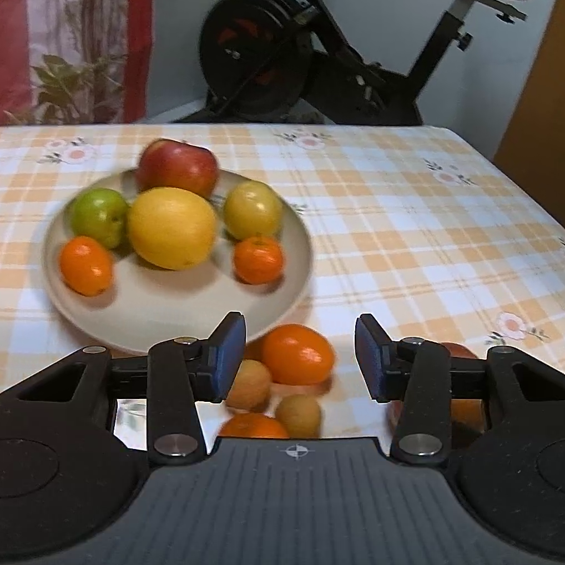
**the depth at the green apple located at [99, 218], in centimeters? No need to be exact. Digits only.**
26

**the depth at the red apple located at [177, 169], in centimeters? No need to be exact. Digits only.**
30

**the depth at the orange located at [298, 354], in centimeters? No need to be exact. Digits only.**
23

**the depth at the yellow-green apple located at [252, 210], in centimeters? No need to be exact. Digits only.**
30

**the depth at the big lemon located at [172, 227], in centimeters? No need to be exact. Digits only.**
26

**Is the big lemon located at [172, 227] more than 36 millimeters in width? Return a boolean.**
True

